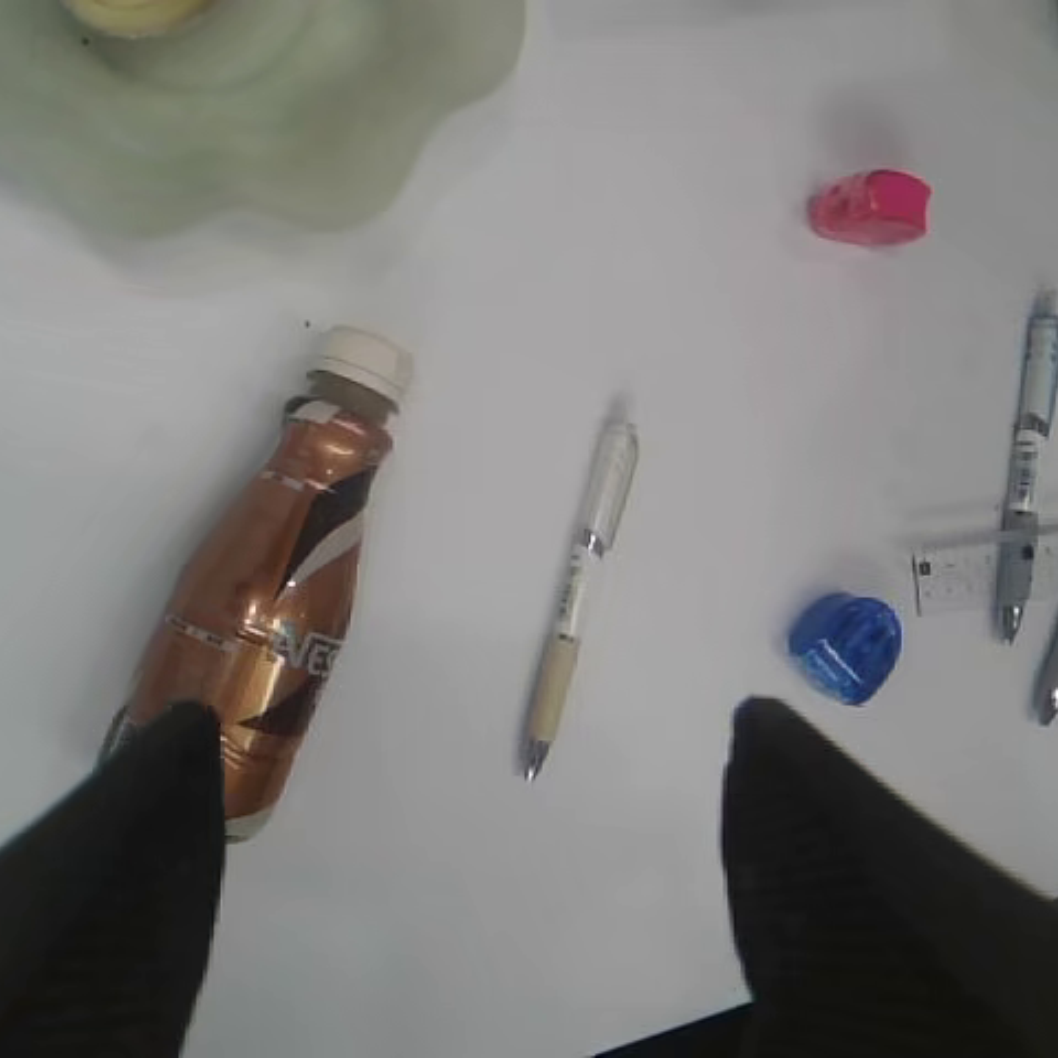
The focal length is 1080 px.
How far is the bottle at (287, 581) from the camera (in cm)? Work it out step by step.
True span: about 5.2 cm
Edge pixels: (201, 542), (351, 611)
Apparent span = sqrt((351 - 201)^2 + (611 - 542)^2) = 165 px
Distance from the camera = focal length * true span / apparent span = 1080 * 5.2 / 165 = 34.0 cm
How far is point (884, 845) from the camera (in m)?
0.09
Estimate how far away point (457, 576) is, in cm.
39.9
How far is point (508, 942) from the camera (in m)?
0.41
